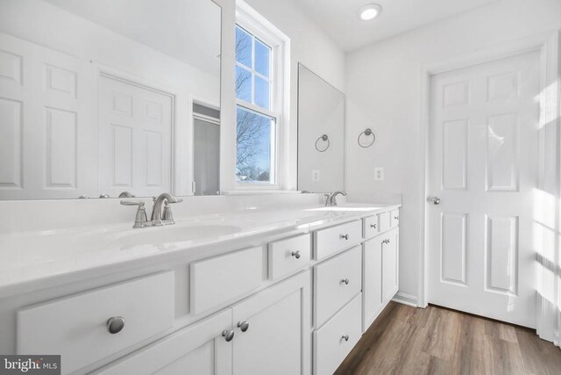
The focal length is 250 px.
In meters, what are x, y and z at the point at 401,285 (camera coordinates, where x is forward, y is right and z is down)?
(2.24, 1.08, 0.88)

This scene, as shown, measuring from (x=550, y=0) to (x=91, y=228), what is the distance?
2.94 meters

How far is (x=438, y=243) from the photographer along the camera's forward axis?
2.17m

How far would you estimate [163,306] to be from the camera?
54cm

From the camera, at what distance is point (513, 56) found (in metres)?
1.88

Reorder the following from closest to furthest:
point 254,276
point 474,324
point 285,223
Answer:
point 254,276 < point 285,223 < point 474,324

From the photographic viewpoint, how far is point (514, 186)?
1.86 metres

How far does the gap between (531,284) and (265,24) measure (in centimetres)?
262

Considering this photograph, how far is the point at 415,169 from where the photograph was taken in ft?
7.12

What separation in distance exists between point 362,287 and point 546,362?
45.5 inches

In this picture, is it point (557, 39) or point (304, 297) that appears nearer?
point (304, 297)

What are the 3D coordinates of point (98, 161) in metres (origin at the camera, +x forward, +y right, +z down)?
(0.92, -0.67, -0.10)

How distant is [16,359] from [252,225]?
2.05ft

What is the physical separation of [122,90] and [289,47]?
131 cm

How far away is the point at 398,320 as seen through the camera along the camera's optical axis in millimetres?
1935

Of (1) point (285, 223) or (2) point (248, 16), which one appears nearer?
(1) point (285, 223)

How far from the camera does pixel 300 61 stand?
78.4 inches

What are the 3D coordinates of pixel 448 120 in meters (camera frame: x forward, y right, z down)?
(2.12, 1.43, -0.57)

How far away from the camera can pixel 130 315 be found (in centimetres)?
49

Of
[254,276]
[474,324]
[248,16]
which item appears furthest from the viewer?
[474,324]

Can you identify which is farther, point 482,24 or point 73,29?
point 482,24

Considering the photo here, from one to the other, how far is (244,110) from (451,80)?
181cm

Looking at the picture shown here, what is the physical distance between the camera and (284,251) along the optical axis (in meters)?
0.89
